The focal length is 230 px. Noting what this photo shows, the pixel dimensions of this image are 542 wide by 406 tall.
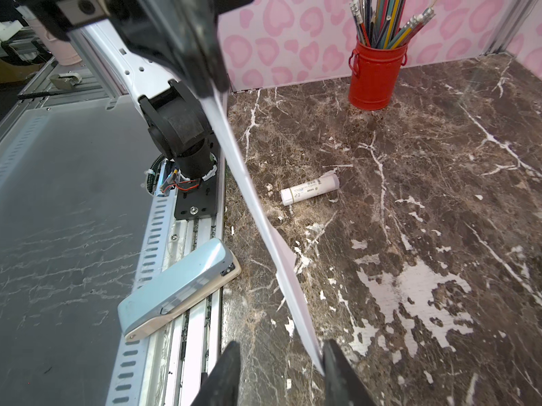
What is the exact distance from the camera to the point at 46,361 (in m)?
0.302

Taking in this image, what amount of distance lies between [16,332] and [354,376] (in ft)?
1.535

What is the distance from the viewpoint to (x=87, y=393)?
27.9 cm

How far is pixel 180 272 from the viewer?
281 mm

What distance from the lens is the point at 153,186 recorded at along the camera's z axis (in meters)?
0.436

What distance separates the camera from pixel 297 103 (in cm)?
52.4

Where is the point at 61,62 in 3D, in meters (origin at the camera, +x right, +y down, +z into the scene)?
(-0.648, -0.410, 0.736)

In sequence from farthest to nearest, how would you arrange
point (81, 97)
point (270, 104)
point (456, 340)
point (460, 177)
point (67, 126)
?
point (81, 97) → point (67, 126) → point (270, 104) → point (460, 177) → point (456, 340)

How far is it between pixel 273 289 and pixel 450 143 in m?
0.408

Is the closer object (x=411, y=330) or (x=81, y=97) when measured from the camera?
(x=411, y=330)

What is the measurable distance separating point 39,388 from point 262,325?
0.278 meters

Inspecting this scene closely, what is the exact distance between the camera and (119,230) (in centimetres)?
39.4

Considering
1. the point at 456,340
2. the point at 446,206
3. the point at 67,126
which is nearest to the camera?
the point at 456,340

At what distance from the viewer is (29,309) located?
341mm

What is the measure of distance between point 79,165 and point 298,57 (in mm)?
561

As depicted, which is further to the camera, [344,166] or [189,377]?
[344,166]

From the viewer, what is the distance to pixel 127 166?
0.471m

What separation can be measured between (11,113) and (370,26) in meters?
0.885

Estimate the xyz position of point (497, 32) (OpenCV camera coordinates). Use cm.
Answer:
(58.8, -41.6, 56.6)

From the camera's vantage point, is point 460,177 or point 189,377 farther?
point 460,177

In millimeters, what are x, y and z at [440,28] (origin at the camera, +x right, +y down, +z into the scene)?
(435, -418, 564)

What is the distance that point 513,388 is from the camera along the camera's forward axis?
0.753 ft
